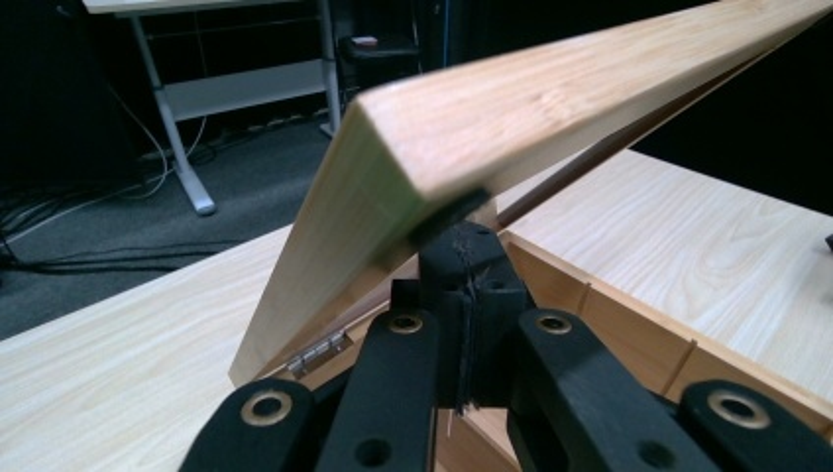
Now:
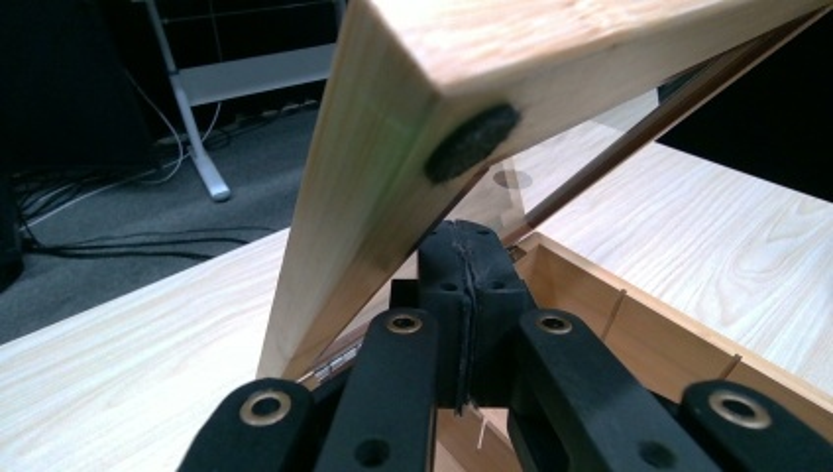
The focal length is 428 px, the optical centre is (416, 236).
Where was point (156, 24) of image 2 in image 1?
[140, 40]
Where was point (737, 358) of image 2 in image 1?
[694, 344]
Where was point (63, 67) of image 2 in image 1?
[46, 83]
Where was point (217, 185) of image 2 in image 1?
[202, 200]
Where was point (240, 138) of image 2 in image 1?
[226, 153]
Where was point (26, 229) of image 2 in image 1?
[5, 245]
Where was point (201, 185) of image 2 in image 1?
[185, 200]
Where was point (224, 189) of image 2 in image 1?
[210, 203]
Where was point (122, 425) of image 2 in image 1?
[97, 427]
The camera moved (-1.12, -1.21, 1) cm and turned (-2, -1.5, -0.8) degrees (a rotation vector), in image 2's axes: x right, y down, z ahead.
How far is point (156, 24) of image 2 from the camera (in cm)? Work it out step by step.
Same point in image 1: (140, 40)
Lens distortion: small
Without the rotation = (140, 40) rotated by (2, 1.5, 0.8) degrees = (154, 21)
Parallax in y = 21 − 24 = -3 px, too small to triangulate
Depth ≈ 142.4 cm
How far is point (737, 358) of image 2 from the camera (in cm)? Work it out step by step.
Same point in image 1: (694, 344)
Lens distortion: small
Without the rotation = (694, 344) rotated by (2, 1.5, 0.8) degrees = (706, 334)
Parallax in x = 706 − 737 = -31 px
Pixels from centre = 706 − 416 = 290 px
Depth = (focal length × move right − pixels from centre × move ahead) ÷ parallax = (428 × (-1.12) − 290 × 1) ÷ (-31) = (-479.36 − 290) ÷ (-31) = -769.36 ÷ (-31) = 24.8 cm
